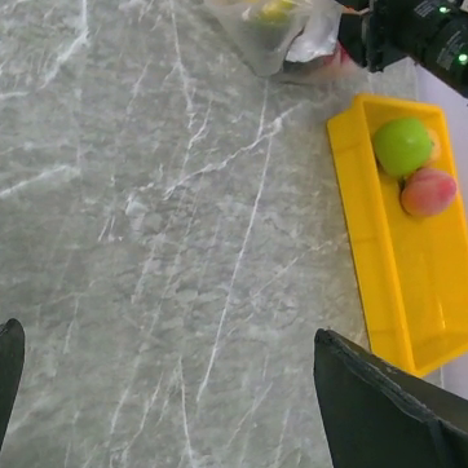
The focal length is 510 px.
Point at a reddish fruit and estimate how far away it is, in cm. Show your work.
Position in the image: (428, 195)
Endpoints: (408, 213), (447, 174)
Apparent size = sqrt((447 - 408)**2 + (213 - 174)**2) = 55 px
Physical size ~ 7.7 cm
Distance = focal length * physical size / apparent size = 510 * 7.7 / 55 = 71.4 cm
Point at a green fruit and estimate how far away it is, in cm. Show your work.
Position in the image: (402, 144)
Endpoints: (391, 122), (415, 170)
Apparent size = sqrt((415 - 391)**2 + (170 - 122)**2) = 54 px
Physical size ~ 7.7 cm
Distance = focal length * physical size / apparent size = 510 * 7.7 / 54 = 72.7 cm
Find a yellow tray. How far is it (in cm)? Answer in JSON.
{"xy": [414, 261], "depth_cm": 78.6}
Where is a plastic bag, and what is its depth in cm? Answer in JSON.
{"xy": [276, 9], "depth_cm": 55.6}
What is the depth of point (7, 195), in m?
0.40
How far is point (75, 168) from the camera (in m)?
0.45
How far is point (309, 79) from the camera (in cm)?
67.4
